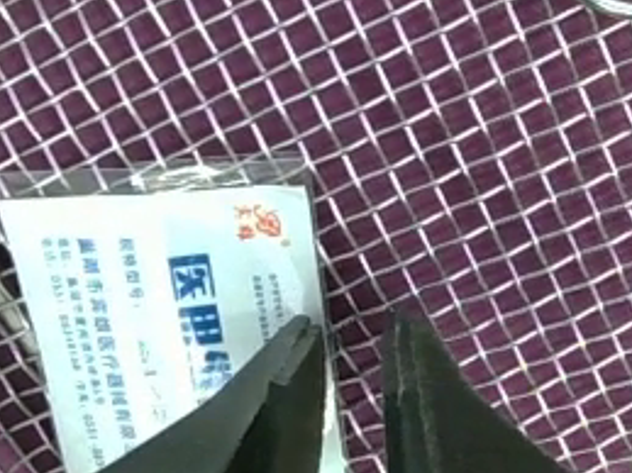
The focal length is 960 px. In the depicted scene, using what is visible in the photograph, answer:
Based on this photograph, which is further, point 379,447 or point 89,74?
point 379,447

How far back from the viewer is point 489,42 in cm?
13.5

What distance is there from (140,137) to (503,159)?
54mm

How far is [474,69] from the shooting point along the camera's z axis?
0.14 m

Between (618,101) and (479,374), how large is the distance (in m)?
0.05

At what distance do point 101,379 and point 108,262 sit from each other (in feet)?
0.07

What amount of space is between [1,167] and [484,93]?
0.07 m

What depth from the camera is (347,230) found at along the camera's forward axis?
0.490 feet

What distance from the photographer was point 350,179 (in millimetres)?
146

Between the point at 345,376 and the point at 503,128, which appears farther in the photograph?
the point at 345,376

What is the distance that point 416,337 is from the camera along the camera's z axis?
129mm

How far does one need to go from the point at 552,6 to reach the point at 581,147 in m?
0.02

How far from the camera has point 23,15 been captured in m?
0.14

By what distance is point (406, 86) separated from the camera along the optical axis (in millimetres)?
138

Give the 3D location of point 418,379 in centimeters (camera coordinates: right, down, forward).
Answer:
(1.2, 1.6, 11.1)

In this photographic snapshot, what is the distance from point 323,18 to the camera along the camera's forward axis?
0.14 meters

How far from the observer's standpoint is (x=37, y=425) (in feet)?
0.56

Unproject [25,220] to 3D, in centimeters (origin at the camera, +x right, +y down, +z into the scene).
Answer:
(-4.5, -0.3, 15.3)

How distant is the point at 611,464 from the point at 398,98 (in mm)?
76

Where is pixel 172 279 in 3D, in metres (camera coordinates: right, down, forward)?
(-0.022, 0.007, 0.153)
